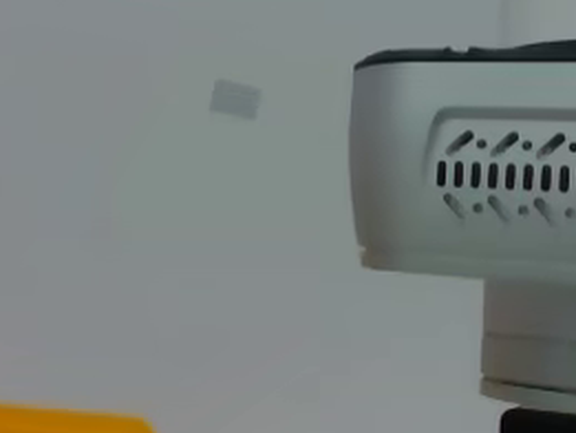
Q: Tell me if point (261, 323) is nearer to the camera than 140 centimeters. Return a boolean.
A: true
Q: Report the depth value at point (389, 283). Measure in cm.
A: 82.3 centimeters
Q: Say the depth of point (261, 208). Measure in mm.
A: 839 millimeters
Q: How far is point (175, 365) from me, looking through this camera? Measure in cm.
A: 85.8 centimeters
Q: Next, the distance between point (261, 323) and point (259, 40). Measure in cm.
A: 17.7 centimeters
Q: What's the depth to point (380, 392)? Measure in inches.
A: 32.5 inches
